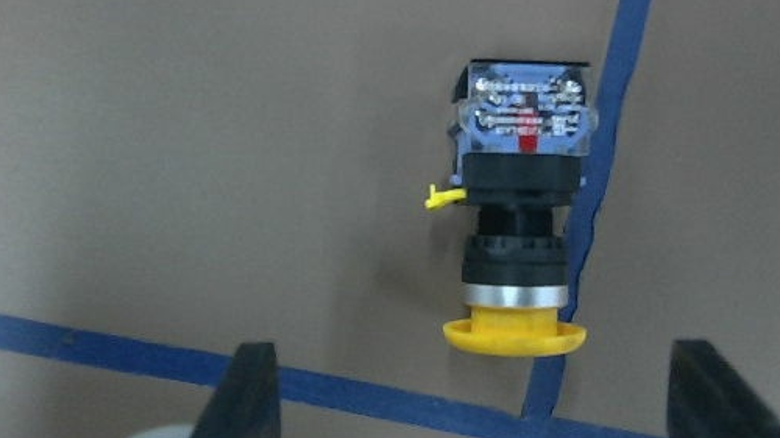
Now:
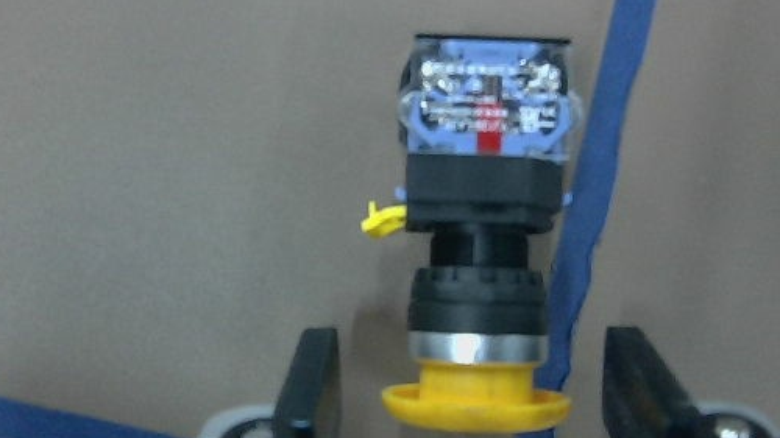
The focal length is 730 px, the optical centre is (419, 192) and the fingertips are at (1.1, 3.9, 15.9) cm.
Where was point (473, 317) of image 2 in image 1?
[516, 274]
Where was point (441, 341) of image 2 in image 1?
[491, 291]
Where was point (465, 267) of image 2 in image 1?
[510, 237]
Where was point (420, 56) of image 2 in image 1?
[473, 75]
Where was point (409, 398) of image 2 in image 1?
[462, 331]
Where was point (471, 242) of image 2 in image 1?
[513, 217]
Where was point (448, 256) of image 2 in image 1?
[496, 228]
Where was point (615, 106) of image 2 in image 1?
[614, 102]
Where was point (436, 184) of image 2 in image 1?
[488, 176]
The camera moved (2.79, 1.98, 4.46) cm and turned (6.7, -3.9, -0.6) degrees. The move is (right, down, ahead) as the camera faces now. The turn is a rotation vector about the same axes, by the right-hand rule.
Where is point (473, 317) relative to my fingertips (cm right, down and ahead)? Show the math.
Match in image 1: (516, 274)
Lens distortion: small
Without the rotation = (516, 274) rotated by (-6.7, 3.9, 0.6) degrees = (568, 365)
Disparity in x = 568 - 473 = 95 px
Pixels from centre = 568 - 419 = 149 px
Depth = (focal length * move right - pixels from centre * move ahead) / disparity = (730 * 2.79 - 149 * 4.46) / 95 = (2036.7 - 664.54) / 95 = 1372.16 / 95 = 14.4 cm
Right of the camera = (x - centre x) * depth / focal length = (473 - 419) * 14.4 / 730 = 1.1 cm
Down from the camera = (y - centre y) * depth / focal length = (317 - 192) * 14.4 / 730 = 2.5 cm
From the fingertips = (right, down, depth) - fingertips = (1.1, 2.5, 14.4) - (1.1, 3.9, 15.9) = (0.0, -1.4, -1.5) cm
Between the fingers? maybe
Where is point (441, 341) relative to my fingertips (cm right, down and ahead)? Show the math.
Match in image 1: (491, 291)
Lens distortion: small
Without the rotation = (491, 291) rotated by (-6.7, 3.9, 0.6) degrees = (542, 382)
Disparity in x = 542 - 441 = 101 px
Pixels from centre = 542 - 419 = 123 px
Depth = (focal length * move right - pixels from centre * move ahead) / disparity = (730 * 2.79 - 123 * 4.46) / 101 = (2036.7 - 548.58) / 101 = 1488.12 / 101 = 14.7 cm
Right of the camera = (x - centre x) * depth / focal length = (441 - 419) * 14.7 / 730 = 0.4 cm
Down from the camera = (y - centre y) * depth / focal length = (341 - 192) * 14.7 / 730 = 3.0 cm
From the fingertips = (right, down, depth) - fingertips = (0.4, 3.0, 14.7) - (1.1, 3.9, 15.9) = (-0.7, -0.9, -1.2) cm
Between the fingers? maybe
